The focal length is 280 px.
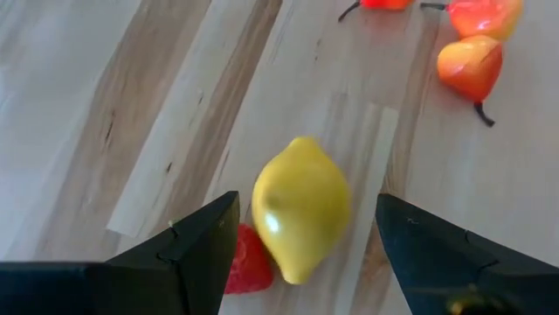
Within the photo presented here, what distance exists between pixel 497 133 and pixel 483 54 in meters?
0.05

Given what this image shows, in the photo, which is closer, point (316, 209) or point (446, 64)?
point (316, 209)

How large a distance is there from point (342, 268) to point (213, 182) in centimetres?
8.0

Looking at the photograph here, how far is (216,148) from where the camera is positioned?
0.514 feet

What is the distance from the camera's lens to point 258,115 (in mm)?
161

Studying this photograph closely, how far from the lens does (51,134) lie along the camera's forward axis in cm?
16.0

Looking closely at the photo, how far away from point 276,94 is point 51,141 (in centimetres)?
13.1

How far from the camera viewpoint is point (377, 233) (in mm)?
144

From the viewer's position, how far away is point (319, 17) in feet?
0.58

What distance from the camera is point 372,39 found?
17.1cm

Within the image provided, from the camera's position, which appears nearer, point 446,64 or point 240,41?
point 446,64

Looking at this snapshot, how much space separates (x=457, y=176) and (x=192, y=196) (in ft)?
0.47

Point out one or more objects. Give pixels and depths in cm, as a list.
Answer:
- yellow lemon (300, 207): 11.0 cm
- small red fruit (244, 268): 12.0 cm

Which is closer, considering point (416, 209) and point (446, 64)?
point (416, 209)

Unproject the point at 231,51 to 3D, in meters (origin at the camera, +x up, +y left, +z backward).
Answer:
(0.066, 0.031, -0.171)

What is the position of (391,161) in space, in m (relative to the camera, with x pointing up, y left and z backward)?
(-0.001, -0.060, -0.153)

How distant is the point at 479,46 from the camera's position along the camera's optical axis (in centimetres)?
14.0

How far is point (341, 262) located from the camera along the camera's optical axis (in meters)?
0.14
